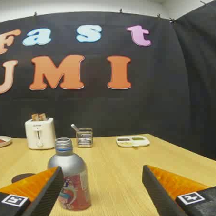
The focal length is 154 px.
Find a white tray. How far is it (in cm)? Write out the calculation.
Pixel: (133, 141)
Edges: (116, 141), (150, 141)
Size in the image = 150 - 116 = 34 px
True size ≈ 17.9 cm
Depth = focal length · true size / size in the image = 154 · 17.9 / 34 = 81.1 cm
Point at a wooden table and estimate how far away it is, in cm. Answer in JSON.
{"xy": [117, 194], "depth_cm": 31.7}
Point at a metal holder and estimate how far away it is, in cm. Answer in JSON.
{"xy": [84, 137], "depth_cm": 76.9}
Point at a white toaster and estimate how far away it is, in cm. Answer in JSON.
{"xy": [40, 132], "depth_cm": 70.5}
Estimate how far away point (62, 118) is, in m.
0.996
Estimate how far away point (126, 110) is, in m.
1.010
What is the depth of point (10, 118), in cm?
97.0
